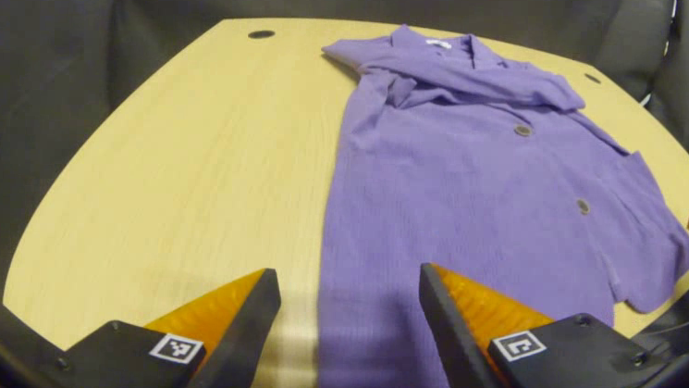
How far off is the purple buttoned garment @ (480,197) from whoever took this picture? (Unit: centimetres) 24.8
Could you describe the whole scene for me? A purple garment with a collar and dark buttons lies on a light wooden table, with one sleeve folded across its upper part. Two black gripper fingers with orange inner surfaces and square black-and-white markers reach in from the bottom of the view. Dark material surrounds the table in the background.
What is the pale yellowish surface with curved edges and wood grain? It is a light wooden tabletop.
am i right that the spot at (461,106) is further from camera than the spot at (570,53)
(Y/N) N
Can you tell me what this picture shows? A gripper with two orange-padded fingers is held over a light wooden table where a purple buttoned garment is laid out.
Is the spot at (230,31) farther from the camera than the spot at (190,81), or is it the other way around? spot at (230,31)
Quick one: the spot at (165,87) nearer the lens than the wooden table @ (193,160)? (Y/N) N
